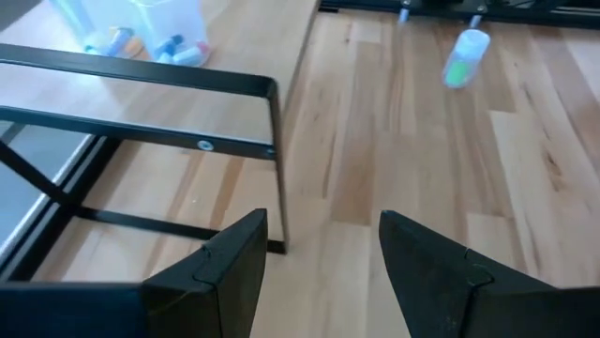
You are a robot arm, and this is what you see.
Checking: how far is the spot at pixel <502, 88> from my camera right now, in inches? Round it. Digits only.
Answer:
15
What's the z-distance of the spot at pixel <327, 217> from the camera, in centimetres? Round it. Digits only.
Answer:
28
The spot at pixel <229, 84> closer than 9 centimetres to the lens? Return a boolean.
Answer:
False
